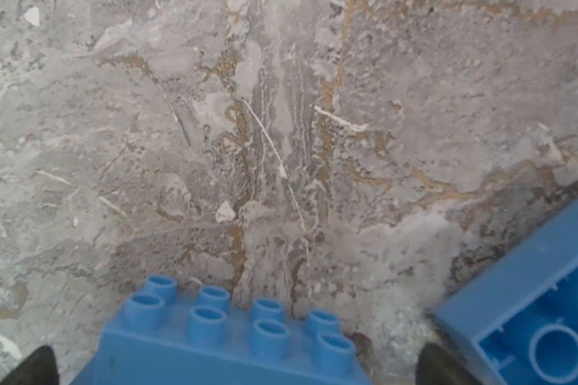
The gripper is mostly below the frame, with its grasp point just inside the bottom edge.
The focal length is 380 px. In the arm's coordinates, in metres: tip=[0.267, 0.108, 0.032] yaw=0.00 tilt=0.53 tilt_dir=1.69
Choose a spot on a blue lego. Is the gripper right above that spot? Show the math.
Blue lego: pixel (229, 375)
Going straight down, the gripper lands at: (242, 368)
Offset right in the image ≈ -0.003 m
Offset up in the image ≈ 0.001 m
Image right, in the arm's axes = (cos(yaw), sin(yaw)) = (cos(0.00), sin(0.00)) = (1.000, 0.000)
Image up, in the arm's axes = (-sin(yaw), cos(yaw)) = (0.000, 1.000)
Move = offset right * image right + offset up * image up = -0.003 * (1.000, 0.000) + 0.001 * (0.000, 1.000) = (-0.003, 0.001) m
New position = tip + move = (0.267, 0.108) + (-0.003, 0.001) = (0.264, 0.109) m
Length of the move = sqrt((-0.003)^2 + 0.001^2) = 0.003 m
Lined up (within 0.02 m)? 0.003 < 0.02, so yes
